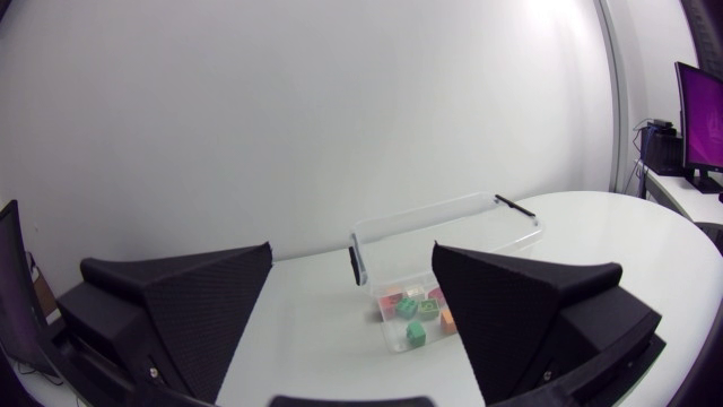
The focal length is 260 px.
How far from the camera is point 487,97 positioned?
656 millimetres

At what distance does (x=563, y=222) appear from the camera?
0.55 meters

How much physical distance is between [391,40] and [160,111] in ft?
2.15

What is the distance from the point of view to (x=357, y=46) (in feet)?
1.90

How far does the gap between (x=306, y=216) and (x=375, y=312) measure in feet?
1.08

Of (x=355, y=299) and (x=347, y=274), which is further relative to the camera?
(x=347, y=274)

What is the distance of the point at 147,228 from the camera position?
62.9 cm

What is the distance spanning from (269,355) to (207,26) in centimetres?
77.2

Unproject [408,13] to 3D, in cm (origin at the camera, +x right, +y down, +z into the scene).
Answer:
(15.4, -45.9, 56.3)

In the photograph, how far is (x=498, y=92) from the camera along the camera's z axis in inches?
25.80

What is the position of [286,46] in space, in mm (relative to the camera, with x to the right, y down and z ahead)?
(-160, -340, 556)

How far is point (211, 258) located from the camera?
0.212ft

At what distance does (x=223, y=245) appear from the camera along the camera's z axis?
0.68 m

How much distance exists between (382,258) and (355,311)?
125 millimetres

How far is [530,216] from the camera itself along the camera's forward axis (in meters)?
0.33

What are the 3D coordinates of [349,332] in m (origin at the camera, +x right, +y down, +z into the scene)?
(-0.002, 0.269, 0.409)

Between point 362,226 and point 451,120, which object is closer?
point 362,226

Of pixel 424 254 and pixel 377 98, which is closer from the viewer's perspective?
pixel 424 254

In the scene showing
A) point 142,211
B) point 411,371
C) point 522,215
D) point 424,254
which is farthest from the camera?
point 142,211

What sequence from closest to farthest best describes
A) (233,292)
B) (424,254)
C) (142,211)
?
(233,292), (424,254), (142,211)

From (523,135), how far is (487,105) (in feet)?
0.62

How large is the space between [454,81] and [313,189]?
0.49 meters

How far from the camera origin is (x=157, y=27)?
1.532ft
